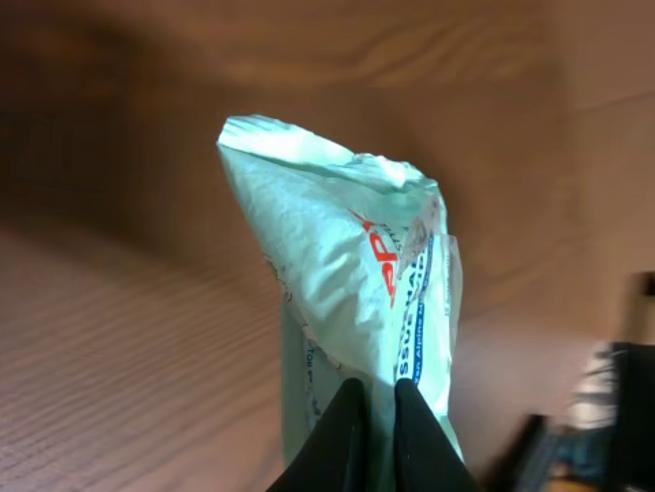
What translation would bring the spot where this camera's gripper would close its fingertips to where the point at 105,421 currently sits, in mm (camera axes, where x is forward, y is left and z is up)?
(113, 107, -45)

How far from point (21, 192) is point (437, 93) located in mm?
349

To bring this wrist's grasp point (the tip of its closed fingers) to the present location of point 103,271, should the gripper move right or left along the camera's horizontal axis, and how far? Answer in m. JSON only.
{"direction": "left", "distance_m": 0.110}

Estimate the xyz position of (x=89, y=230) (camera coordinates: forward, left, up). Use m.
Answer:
(0.209, 0.106, 0.007)

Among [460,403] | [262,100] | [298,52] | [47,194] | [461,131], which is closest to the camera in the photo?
[47,194]

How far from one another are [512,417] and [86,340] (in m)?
0.46

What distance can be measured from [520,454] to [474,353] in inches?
6.53

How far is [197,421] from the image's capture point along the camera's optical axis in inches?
9.34

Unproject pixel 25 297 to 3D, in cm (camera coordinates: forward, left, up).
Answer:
(19.1, 12.2, -2.1)

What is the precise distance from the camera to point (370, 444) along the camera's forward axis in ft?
0.26

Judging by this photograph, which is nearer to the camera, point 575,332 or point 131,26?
point 131,26

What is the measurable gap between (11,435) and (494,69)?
55.0 centimetres

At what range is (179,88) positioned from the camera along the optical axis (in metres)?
0.24

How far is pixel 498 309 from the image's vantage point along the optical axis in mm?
484

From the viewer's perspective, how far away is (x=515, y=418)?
49.6cm

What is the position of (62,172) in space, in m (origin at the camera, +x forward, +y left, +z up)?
(0.203, 0.114, 0.032)

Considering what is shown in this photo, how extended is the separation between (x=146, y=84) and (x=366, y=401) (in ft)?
0.68

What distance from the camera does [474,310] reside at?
0.44 m

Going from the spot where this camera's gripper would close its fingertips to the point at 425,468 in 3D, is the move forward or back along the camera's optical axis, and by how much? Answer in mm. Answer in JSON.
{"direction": "back", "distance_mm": 37}

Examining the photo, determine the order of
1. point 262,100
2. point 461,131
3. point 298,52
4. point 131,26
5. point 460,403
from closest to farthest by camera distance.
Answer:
1. point 131,26
2. point 262,100
3. point 298,52
4. point 460,403
5. point 461,131

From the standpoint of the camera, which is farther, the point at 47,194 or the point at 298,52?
the point at 298,52

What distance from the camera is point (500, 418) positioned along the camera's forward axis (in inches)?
18.44

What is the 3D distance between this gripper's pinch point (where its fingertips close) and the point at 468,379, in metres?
0.37

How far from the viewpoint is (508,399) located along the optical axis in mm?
485

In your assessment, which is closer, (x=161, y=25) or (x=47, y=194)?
(x=47, y=194)

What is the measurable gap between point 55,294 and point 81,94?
8.9 cm

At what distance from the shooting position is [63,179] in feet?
0.67
